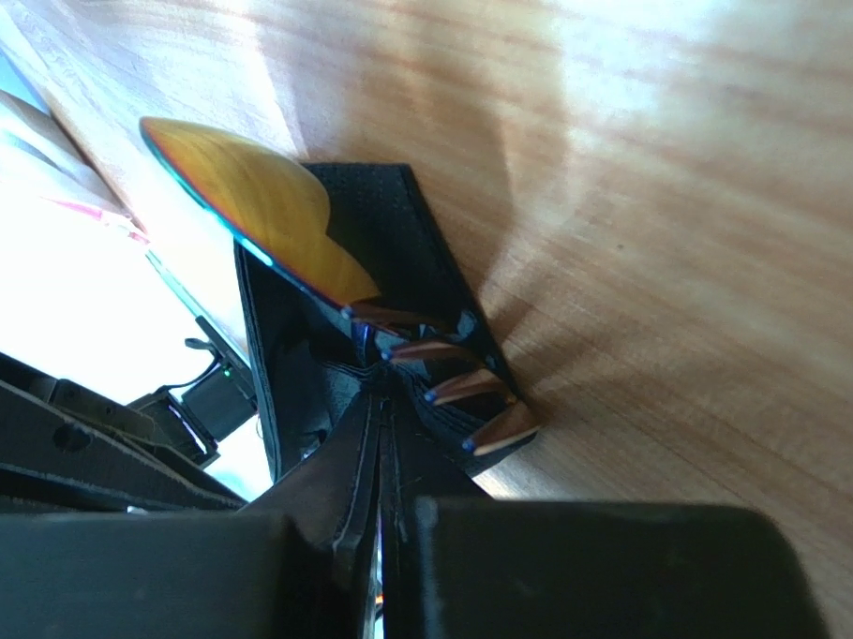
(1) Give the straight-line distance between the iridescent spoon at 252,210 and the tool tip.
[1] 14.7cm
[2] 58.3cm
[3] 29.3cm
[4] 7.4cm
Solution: [4] 7.4cm
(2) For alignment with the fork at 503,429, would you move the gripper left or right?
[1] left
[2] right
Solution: [2] right
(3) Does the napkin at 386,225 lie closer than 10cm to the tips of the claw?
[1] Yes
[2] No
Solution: [1] Yes
